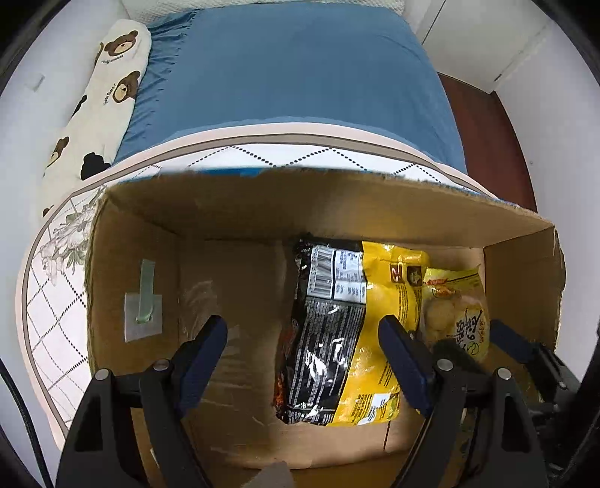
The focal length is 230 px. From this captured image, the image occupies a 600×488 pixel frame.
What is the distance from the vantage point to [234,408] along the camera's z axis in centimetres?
16.7

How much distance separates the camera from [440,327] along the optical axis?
14.7 cm

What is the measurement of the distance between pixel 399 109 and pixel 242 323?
2.326ft

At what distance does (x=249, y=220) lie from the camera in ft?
0.467

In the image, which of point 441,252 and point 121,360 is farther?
point 441,252

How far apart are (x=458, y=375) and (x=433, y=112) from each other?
802mm

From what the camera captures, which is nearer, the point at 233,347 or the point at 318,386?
the point at 318,386

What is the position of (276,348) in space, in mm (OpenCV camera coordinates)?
(-19, 78, 177)

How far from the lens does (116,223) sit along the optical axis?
3.79 inches

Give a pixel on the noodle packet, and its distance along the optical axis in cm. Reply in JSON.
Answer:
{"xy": [338, 338], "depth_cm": 14.7}

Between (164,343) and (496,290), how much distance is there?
0.318 m

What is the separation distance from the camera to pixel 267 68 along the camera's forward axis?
558 millimetres

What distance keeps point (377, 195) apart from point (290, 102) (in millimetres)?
602

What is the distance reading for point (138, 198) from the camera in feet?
0.315

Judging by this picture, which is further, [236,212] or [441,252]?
[441,252]

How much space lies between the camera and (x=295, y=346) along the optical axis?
0.147m

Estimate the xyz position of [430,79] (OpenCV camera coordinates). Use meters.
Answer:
(0.487, -0.645, 0.569)

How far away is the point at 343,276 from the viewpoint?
0.519 ft
